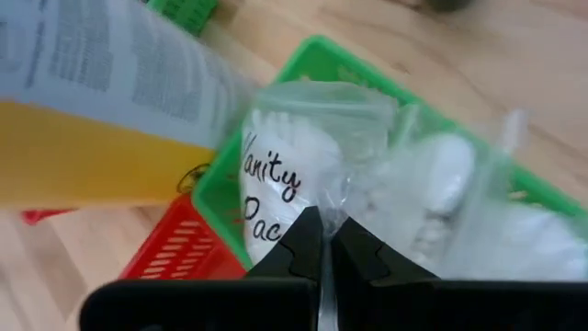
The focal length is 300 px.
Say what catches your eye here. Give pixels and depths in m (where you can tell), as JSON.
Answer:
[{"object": "green tray", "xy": [216, 197], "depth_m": 0.172}, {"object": "clear-wrapped white packet", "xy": [286, 165]}]

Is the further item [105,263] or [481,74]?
[105,263]

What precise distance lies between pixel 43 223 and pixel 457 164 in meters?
0.390

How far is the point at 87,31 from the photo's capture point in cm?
9.7

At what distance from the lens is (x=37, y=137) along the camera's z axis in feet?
0.304

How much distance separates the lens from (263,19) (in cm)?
23.2

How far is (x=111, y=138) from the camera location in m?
0.113

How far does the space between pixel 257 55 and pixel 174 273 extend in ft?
0.570

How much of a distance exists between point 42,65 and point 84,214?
25.5 centimetres

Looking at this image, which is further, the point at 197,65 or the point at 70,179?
the point at 197,65

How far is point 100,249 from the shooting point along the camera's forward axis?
276 millimetres

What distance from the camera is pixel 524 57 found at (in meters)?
0.163

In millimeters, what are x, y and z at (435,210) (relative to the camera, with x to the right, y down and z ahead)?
(52, 16, 110)

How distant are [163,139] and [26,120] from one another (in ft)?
0.164

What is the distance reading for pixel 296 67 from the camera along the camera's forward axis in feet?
0.510

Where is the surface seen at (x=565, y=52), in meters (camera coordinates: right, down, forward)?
(0.143, -0.060, 0.156)

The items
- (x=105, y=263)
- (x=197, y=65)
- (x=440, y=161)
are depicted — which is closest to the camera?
(x=440, y=161)

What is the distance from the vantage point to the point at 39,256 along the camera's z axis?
1.019ft
